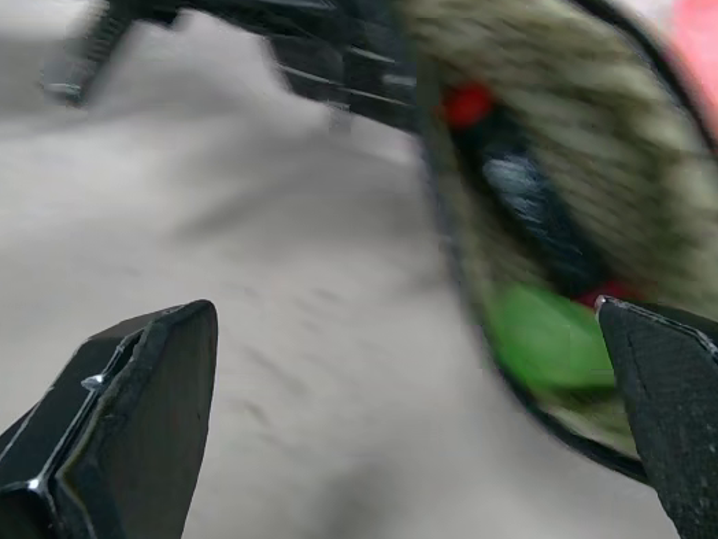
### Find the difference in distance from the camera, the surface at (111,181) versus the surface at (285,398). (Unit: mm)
30 mm

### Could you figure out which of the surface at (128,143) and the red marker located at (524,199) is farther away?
the surface at (128,143)

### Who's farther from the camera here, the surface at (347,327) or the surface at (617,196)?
the surface at (347,327)

